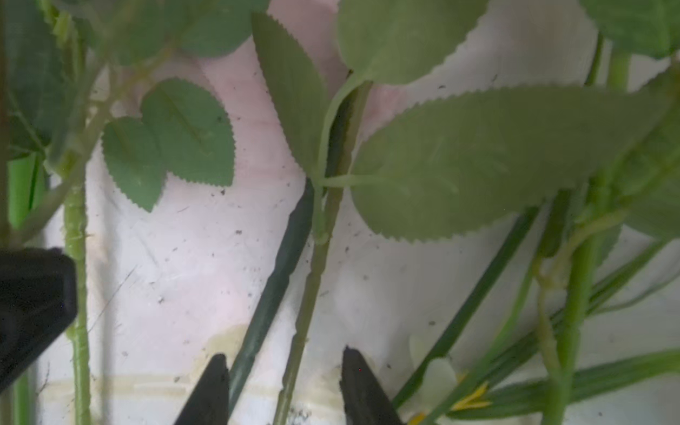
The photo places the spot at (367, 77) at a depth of 9 cm.
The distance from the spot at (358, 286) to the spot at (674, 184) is 9 cm.
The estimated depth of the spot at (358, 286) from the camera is 13 cm.
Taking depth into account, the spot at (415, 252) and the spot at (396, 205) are 4 cm apart.
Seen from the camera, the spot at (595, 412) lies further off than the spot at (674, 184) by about 3 cm.
